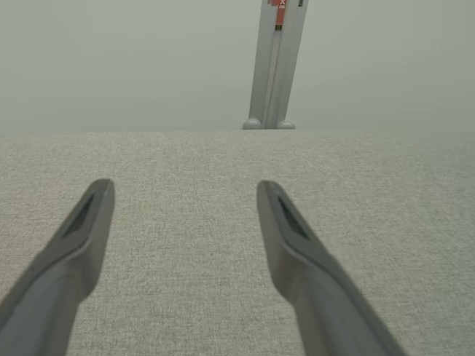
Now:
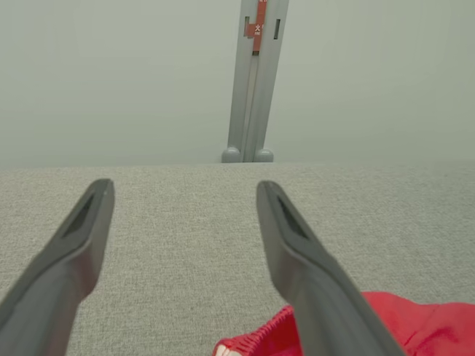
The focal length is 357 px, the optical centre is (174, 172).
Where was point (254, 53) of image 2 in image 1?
[277, 27]
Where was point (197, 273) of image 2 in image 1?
[217, 224]
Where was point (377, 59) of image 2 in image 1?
[405, 28]
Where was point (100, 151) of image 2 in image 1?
[122, 122]
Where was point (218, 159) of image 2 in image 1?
[239, 127]
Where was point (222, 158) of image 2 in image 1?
[243, 127]
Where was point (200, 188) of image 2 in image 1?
[221, 151]
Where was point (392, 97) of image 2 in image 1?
[420, 69]
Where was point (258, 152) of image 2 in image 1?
[280, 123]
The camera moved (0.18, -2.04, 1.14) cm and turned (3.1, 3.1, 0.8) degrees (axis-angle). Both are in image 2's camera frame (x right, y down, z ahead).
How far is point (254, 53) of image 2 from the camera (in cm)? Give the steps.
In image 1: (277, 27)
Lens distortion: small
With the camera's turn undone = (277, 27) rotated by (-3.1, -3.1, -0.8) degrees = (253, 50)
Shift in y = 50 - 53 = -3 px, too small to triangulate
Estimated depth: about 67.2 cm
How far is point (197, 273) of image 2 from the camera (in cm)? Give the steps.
In image 1: (217, 224)
Lens distortion: small
With the camera's turn undone = (217, 224) rotated by (-3.1, -3.1, -0.8) degrees = (199, 243)
Shift in y = 243 - 273 = -30 px
Pixels from centre = 243 - 172 = 71 px
Depth = (focal length * move down - pixels from centre * move ahead) / shift = (357 * (-2.04) - 71 * 1.14) / (-30) = (-728.28 - 80.94) / (-30) = -809.22 / (-30) = 27.0 cm
